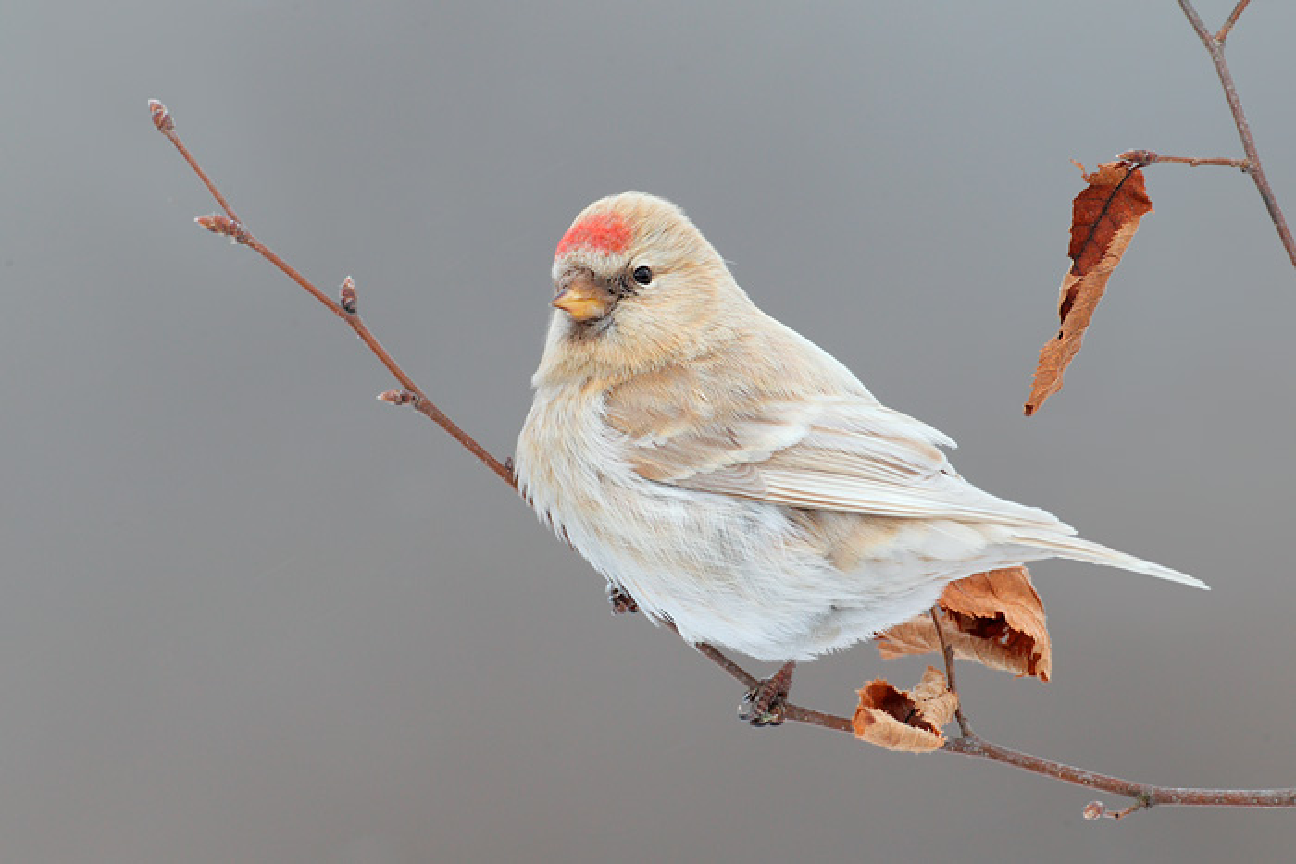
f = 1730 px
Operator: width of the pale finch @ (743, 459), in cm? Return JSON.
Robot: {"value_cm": 6.3}
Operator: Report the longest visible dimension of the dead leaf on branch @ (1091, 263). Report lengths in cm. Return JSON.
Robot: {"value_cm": 4.0}
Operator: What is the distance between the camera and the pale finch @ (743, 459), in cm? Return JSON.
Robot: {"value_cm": 29.6}
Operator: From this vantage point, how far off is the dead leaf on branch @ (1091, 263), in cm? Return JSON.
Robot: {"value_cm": 25.8}
